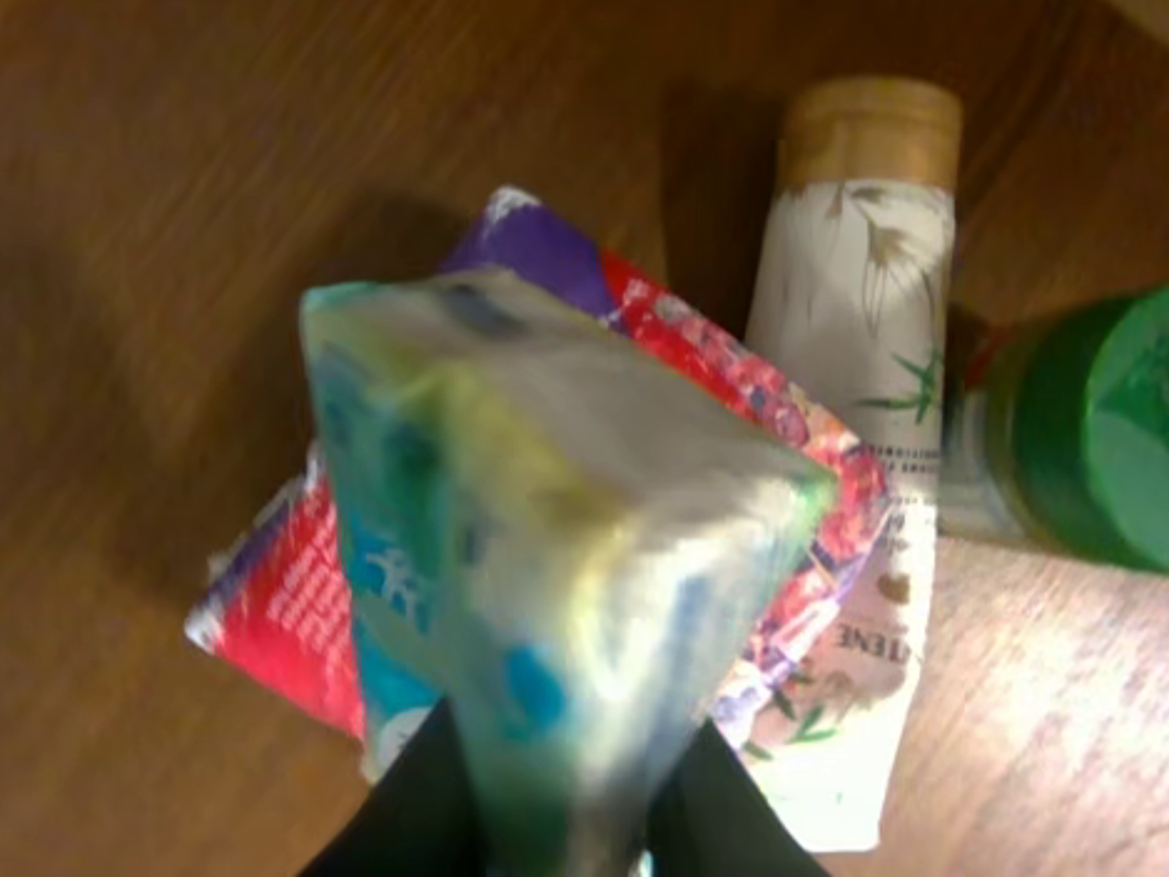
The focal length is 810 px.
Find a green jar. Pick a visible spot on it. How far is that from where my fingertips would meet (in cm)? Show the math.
Where the fingertips would meet: at (556, 722), depth: about 9.5 cm
Green jar: at (1150, 432), depth: about 16.9 cm
Ahead = object depth - fingertip depth = 16.9 - 9.5 = 7.4 cm
Right of the fingertips: about 12.5 cm
Down from the fingertips: about -3.3 cm
Distance = sqrt(ahead^2 + right^2 + down^2) = sqrt(7.4^2 + 12.5^2 + (-3.3)^2) = 14.9 cm
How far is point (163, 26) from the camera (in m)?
0.235
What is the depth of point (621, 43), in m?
0.247
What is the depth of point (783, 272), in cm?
21.6
